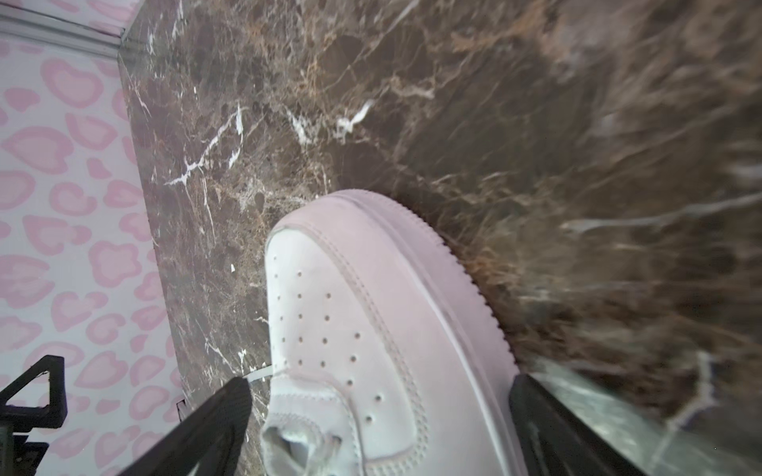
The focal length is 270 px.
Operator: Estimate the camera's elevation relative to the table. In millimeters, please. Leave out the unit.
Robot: 110
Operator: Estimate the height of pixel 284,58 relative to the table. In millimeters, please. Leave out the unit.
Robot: 0
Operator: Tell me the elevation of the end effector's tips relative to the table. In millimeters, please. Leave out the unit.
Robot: 49
